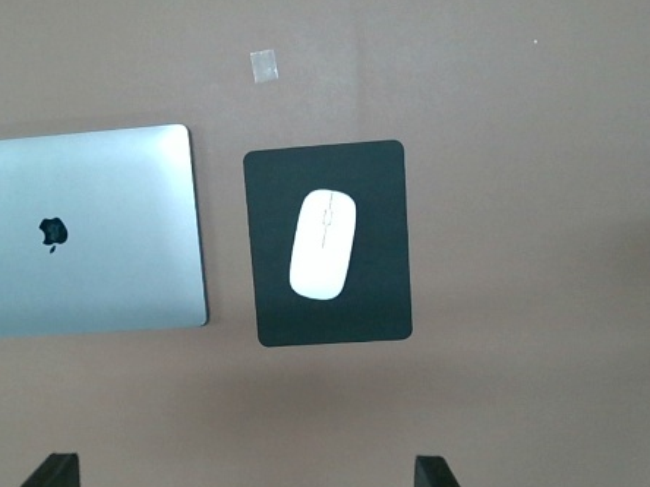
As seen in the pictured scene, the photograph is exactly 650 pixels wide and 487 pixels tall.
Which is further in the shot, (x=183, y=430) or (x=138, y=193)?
(x=183, y=430)

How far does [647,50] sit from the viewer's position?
57.1 cm

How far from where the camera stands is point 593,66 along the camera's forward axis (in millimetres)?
572

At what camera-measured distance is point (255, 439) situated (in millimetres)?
616

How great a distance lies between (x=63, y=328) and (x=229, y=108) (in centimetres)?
29.5

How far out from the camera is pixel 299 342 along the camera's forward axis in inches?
23.73

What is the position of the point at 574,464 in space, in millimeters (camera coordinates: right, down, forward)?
(267, 238, 620)

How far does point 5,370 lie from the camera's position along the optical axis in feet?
1.990

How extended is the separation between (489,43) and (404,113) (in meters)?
0.105

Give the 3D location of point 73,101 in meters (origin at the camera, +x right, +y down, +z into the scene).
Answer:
(-0.261, -0.147, 0.573)

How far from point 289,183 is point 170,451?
0.326m

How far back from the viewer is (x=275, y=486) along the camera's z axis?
0.623m

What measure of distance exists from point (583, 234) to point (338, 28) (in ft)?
1.054

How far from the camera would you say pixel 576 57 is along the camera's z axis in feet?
1.874

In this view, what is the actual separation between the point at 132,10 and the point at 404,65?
0.279 m

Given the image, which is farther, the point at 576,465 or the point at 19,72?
the point at 576,465

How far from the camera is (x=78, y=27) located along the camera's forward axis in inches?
22.21

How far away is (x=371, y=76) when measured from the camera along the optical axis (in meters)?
0.572

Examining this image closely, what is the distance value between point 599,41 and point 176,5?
1.365 ft

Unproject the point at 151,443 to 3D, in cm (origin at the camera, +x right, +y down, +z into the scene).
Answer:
(-19.5, 22.5, 61.7)
